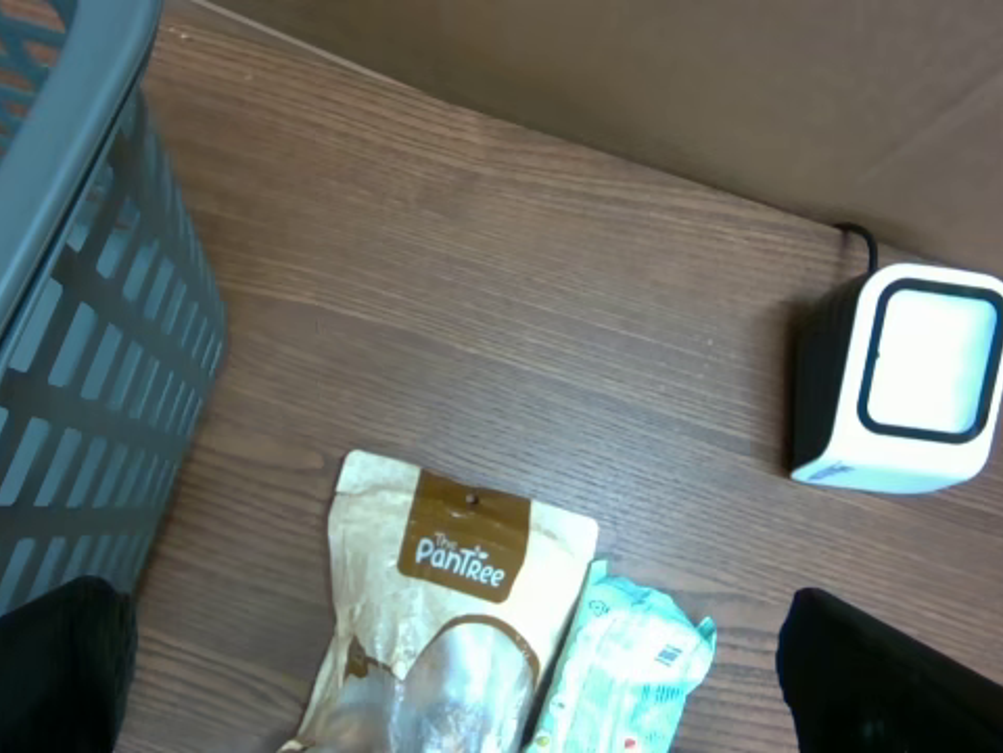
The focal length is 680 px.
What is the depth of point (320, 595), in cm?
39.0
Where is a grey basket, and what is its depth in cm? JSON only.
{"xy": [5, 314], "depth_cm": 14.9}
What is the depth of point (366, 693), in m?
0.354
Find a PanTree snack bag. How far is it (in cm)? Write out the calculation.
Location: (460, 557)
Edges: (335, 604), (550, 658)
Size in pixels = √((550 - 335)² + (658 - 604)²) = 222 px
Actual size ≈ 12.2 cm
Depth = focal length × actual size / size in pixels = 680 × 12.2 / 222 = 37.4 cm
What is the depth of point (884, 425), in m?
0.361
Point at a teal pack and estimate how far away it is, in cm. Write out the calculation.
Location: (638, 655)
Edges: (561, 655), (685, 699)
Size in pixels = √((685 - 561)² + (699 - 655)²) = 132 px
Actual size ≈ 7.4 cm
Depth = focal length × actual size / size in pixels = 680 × 7.4 / 132 = 38.1 cm
